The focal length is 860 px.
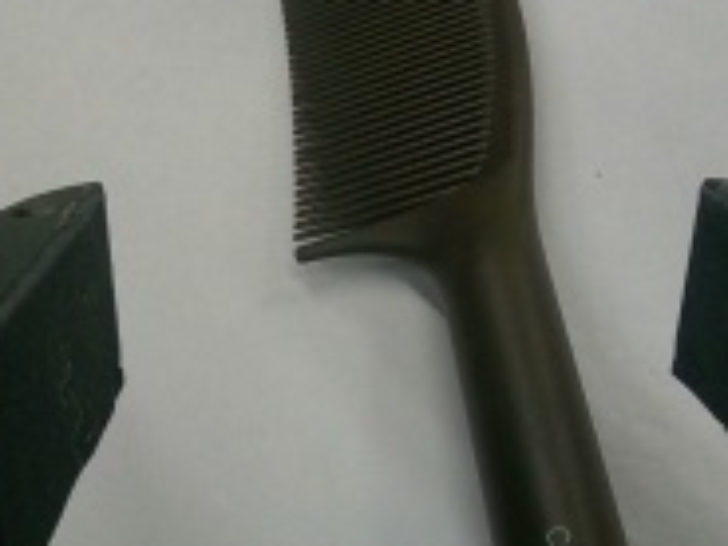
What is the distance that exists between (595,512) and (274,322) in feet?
0.23

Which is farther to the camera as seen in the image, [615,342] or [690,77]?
[690,77]

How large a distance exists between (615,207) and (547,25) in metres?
0.05

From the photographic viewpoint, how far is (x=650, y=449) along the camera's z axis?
0.14 metres

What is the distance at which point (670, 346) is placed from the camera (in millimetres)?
146

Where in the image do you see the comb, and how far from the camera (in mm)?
(433,120), 168 mm

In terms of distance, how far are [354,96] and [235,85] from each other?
0.110ft

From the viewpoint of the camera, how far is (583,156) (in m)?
0.17

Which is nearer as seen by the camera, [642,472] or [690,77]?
[642,472]

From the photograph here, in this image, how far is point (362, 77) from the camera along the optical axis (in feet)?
0.60

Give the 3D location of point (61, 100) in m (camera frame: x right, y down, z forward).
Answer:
(-0.075, -0.042, 0.209)

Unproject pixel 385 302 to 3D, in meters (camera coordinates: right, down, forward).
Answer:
(0.004, 0.006, 0.162)

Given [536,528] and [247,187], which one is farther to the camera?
[247,187]

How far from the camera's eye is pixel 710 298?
0.326 ft

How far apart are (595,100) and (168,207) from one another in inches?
3.61

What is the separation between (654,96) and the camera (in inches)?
6.68

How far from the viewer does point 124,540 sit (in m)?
0.15

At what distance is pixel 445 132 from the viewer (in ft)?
0.54
